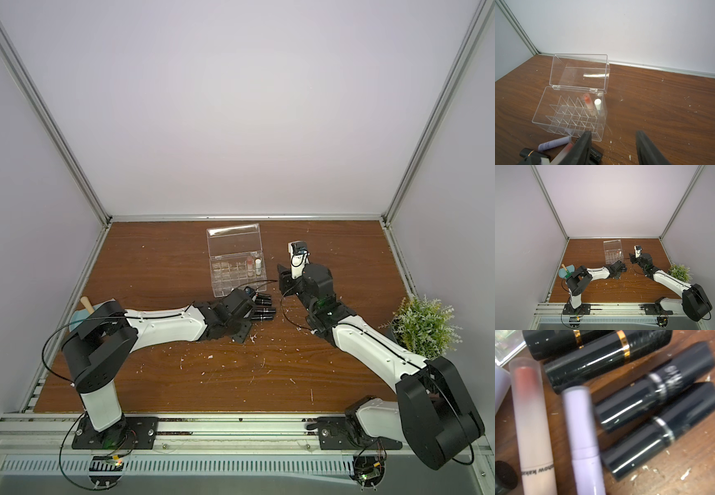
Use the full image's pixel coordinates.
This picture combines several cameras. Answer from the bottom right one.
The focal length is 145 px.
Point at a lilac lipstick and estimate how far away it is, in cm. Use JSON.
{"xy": [584, 433], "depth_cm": 8.5}
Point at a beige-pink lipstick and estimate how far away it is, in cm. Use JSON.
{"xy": [533, 438], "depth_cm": 8.7}
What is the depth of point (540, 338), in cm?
8.9
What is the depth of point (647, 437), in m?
0.084
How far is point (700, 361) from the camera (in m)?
0.086
